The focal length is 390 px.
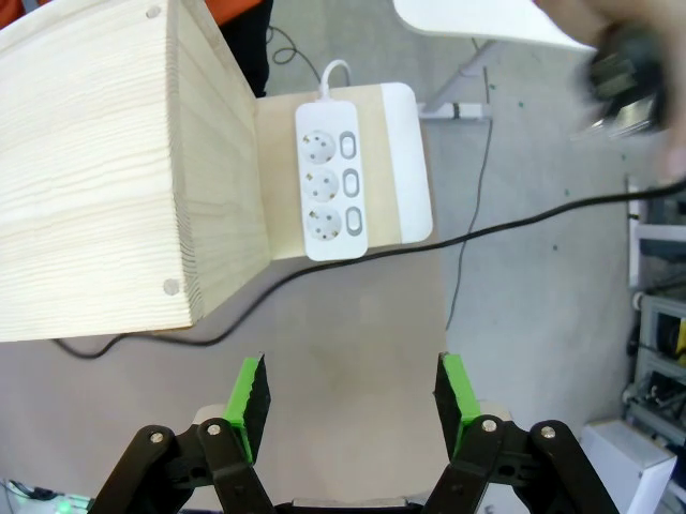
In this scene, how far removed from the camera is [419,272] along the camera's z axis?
20.46 inches

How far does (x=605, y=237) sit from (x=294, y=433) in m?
1.64

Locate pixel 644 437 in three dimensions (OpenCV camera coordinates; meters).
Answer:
(1.389, 0.796, 1.265)

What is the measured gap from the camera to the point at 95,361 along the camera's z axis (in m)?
0.51

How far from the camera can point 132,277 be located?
164mm

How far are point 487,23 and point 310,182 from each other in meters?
0.26

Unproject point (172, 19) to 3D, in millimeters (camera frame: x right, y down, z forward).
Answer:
(-89, -127, 159)

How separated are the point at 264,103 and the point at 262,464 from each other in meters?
0.52

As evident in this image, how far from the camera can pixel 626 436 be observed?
1.32m

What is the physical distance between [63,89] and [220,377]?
1.472 feet

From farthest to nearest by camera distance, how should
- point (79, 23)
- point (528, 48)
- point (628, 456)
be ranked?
point (528, 48) > point (628, 456) > point (79, 23)

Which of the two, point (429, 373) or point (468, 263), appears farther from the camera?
point (468, 263)

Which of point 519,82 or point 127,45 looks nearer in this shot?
point 127,45

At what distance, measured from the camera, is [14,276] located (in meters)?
0.16

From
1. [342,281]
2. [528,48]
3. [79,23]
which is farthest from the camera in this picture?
[528,48]

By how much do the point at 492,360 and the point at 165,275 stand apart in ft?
5.14

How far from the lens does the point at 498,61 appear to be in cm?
139.5

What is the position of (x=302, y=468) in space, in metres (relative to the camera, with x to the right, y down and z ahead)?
(-0.063, 0.315, 0.541)

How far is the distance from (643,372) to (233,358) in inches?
75.27

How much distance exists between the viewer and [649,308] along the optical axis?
1.41 metres

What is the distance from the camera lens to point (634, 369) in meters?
1.57

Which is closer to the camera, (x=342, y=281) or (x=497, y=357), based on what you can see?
(x=342, y=281)

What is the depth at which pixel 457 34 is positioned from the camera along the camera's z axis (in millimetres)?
336
